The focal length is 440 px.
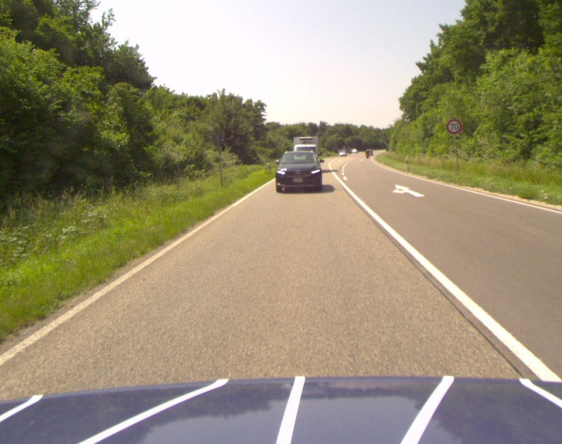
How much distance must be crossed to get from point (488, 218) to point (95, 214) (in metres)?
9.28

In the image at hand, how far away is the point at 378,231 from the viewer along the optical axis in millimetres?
9092

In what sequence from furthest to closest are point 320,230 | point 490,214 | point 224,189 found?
point 224,189, point 490,214, point 320,230

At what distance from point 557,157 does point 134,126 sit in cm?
1830

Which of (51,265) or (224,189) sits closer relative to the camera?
(51,265)

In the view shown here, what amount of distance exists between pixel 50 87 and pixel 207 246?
10.8 metres

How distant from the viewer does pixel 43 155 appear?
1264 centimetres

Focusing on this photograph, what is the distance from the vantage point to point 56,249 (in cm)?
858

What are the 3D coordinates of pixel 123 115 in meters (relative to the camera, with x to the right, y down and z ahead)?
(-6.60, -4.55, 18.33)

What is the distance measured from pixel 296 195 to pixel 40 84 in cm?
945

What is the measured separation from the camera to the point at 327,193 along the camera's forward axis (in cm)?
1780

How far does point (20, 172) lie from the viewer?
40.4 ft

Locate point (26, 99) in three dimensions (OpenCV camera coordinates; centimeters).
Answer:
(-707, -343, 1218)

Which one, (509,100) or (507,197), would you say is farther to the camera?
(509,100)

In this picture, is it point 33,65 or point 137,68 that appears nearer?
point 33,65

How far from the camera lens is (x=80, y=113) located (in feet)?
49.4

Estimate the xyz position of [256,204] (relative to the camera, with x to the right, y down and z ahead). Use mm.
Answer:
(-772, -647, 14881)

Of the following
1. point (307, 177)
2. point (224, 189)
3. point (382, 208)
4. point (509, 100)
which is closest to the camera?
point (382, 208)

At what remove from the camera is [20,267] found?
7533 mm

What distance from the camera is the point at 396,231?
8.93 meters

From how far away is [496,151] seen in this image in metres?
25.2

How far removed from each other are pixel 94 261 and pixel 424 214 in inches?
303

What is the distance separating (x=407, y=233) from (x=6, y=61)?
1320 centimetres
